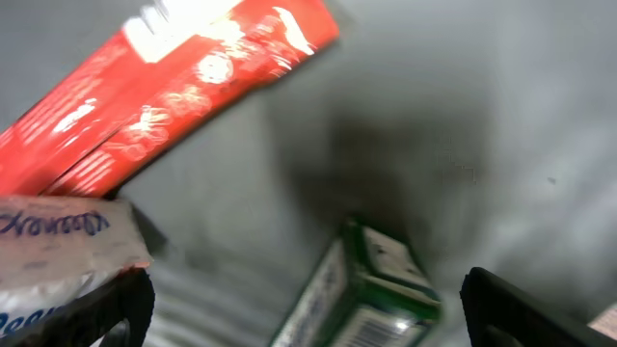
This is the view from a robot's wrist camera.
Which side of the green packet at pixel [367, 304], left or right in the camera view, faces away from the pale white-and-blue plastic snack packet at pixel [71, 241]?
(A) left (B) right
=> B
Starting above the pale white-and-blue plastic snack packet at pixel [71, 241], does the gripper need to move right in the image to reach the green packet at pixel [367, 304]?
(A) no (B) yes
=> B
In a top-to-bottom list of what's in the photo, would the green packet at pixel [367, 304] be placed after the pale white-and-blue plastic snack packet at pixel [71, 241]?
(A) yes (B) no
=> A
